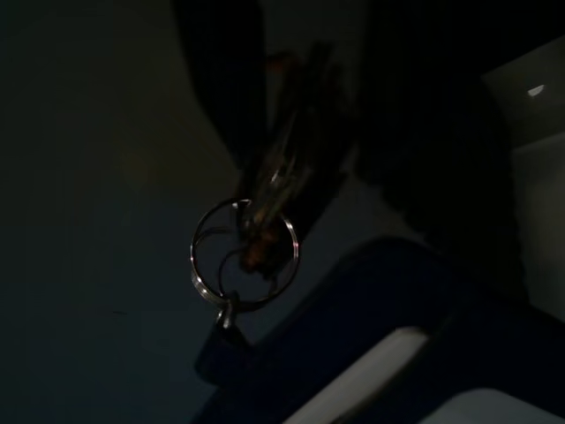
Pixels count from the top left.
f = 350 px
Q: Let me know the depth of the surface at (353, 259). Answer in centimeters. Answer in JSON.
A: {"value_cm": 7.5}
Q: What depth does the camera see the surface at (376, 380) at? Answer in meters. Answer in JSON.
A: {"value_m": 0.075}
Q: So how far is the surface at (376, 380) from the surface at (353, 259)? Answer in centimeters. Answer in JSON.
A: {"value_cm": 2.6}
